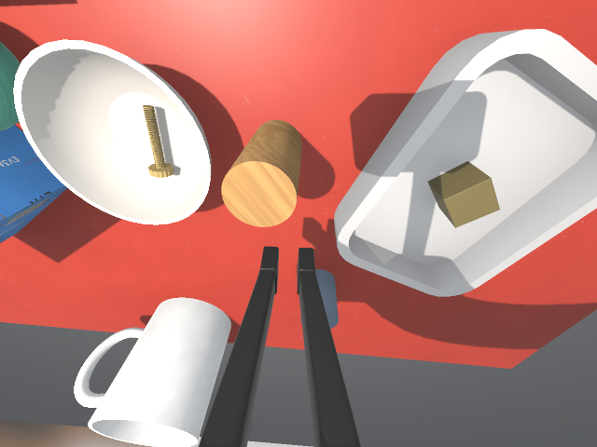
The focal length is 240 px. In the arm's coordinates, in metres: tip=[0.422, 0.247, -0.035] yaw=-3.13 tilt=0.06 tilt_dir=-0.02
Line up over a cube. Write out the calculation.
Cube: at (465, 194)
Spot straight below the gripper: (294, 204)
Offset right in the image ≈ 0.099 m
Offset up in the image ≈ 0.033 m
Image right, in the arm's axes = (cos(yaw), sin(yaw)) = (cos(-3.13), sin(-3.13)) = (-1.000, -0.012)
Image up, in the arm's axes = (-sin(yaw), cos(yaw)) = (0.012, -1.000)
Move = offset right × image right + offset up × image up = 0.099 × (-1.000, -0.012) + 0.033 × (0.012, -1.000) = (-0.099, -0.034) m
Target = tip + move = (0.422, 0.247) + (-0.099, -0.034) = (0.323, 0.213) m
Length of the move = √((-0.099)² + (-0.034)²) = 0.105 m
Lined up before moving (within 0.02 m)? 0.105 ≥ 0.02, so no
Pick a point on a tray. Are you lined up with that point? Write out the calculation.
Tray: at (491, 130)
Spot straight below the gripper: (294, 204)
Offset right in the image ≈ 0.114 m
Offset up in the image ≈ 0.063 m
Image right, in the arm's axes = (cos(yaw), sin(yaw)) = (cos(-3.13), sin(-3.13)) = (-1.000, -0.012)
Image up, in the arm's axes = (-sin(yaw), cos(yaw)) = (0.012, -1.000)
Move = offset right × image right + offset up × image up = 0.114 × (-1.000, -0.012) + 0.063 × (0.012, -1.000) = (-0.113, -0.064) m
Target = tip + move = (0.422, 0.247) + (-0.113, -0.064) = (0.309, 0.183) m
Length of the move = √((-0.113)² + (-0.064)²) = 0.130 m
Lined up (within 0.02 m)? 0.130 ≥ 0.02, so no
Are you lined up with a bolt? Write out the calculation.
Bolt: at (159, 165)
Spot straight below the gripper: (294, 204)
Offset right in the image ≈ -0.088 m
Offset up in the image ≈ 0.031 m
Image right, in the arm's axes = (cos(yaw), sin(yaw)) = (cos(-3.13), sin(-3.13)) = (-1.000, -0.012)
Image up, in the arm's axes = (-sin(yaw), cos(yaw)) = (0.012, -1.000)
Move = offset right × image right + offset up × image up = -0.088 × (-1.000, -0.012) + 0.031 × (0.012, -1.000) = (0.088, -0.030) m
Target = tip + move = (0.422, 0.247) + (0.088, -0.030) = (0.510, 0.217) m
Length of the move = √(0.088² + (-0.030)²) = 0.093 m
Lined up (within 0.02 m)? 0.093 ≥ 0.02, so no
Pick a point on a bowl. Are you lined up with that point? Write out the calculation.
Bowl: at (109, 131)
Spot straight below the gripper: (294, 204)
Offset right in the image ≈ -0.119 m
Offset up in the image ≈ 0.047 m
Image right, in the arm's axes = (cos(yaw), sin(yaw)) = (cos(-3.13), sin(-3.13)) = (-1.000, -0.012)
Image up, in the arm's axes = (-sin(yaw), cos(yaw)) = (0.012, -1.000)
Move = offset right × image right + offset up × image up = -0.119 × (-1.000, -0.012) + 0.047 × (0.012, -1.000) = (0.120, -0.046) m
Target = tip + move = (0.422, 0.247) + (0.120, -0.046) = (0.542, 0.201) m
Length of the move = √(0.120² + (-0.046)²) = 0.129 m
Lined up (within 0.02 m)? 0.129 ≥ 0.02, so no
